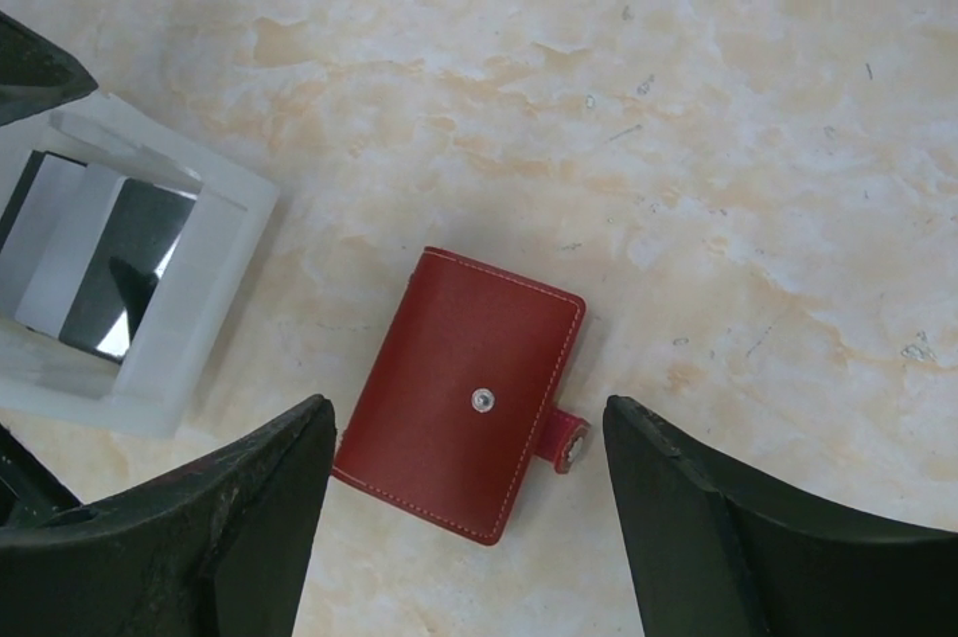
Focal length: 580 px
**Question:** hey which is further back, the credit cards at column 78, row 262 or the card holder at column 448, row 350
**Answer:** It's the credit cards.

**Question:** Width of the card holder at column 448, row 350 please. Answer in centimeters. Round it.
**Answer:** Approximately 9 cm.

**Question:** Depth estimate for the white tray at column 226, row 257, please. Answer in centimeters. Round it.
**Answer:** Roughly 25 cm from the viewpoint.

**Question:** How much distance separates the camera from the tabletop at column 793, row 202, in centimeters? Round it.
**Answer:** Roughly 24 cm.

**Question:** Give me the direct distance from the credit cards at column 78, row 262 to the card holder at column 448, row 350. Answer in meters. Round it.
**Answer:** Roughly 0.19 m.

